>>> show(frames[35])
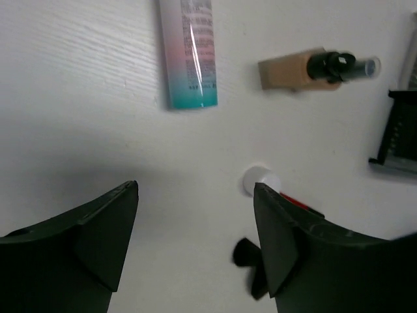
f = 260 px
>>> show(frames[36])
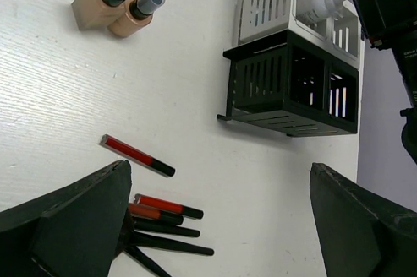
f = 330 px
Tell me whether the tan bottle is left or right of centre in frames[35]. right
